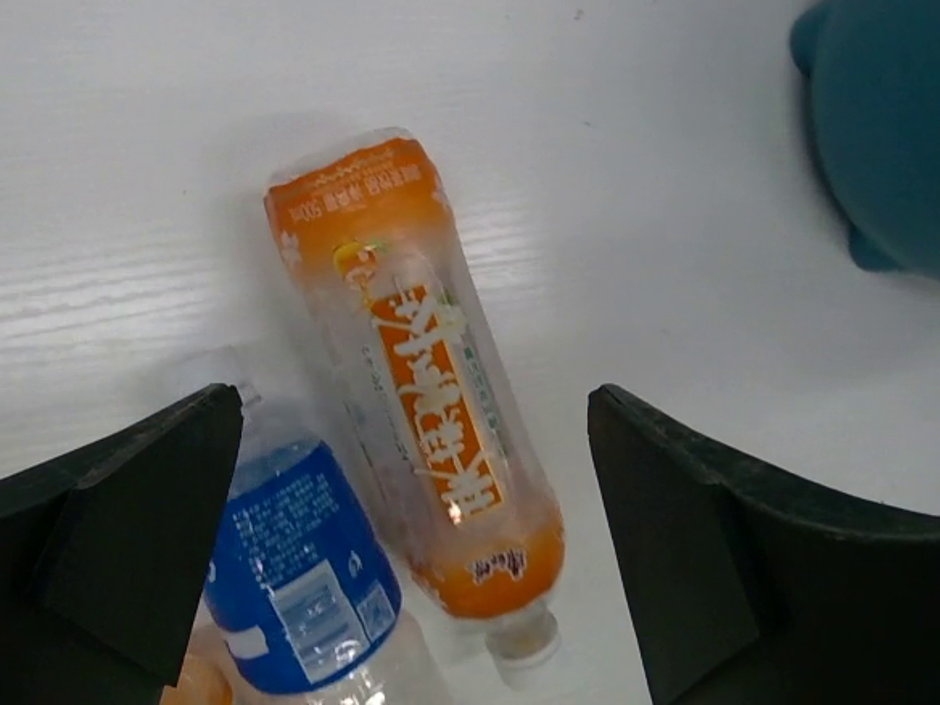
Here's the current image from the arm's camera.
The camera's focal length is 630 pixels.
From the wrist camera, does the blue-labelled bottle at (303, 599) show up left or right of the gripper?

Left

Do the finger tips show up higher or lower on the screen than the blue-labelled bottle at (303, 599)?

Higher

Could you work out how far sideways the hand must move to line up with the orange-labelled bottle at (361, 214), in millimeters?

Left: 19 mm

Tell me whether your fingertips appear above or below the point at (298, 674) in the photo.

Above

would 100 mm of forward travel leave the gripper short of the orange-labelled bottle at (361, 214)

No

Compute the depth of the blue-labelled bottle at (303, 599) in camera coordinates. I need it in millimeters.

199 mm

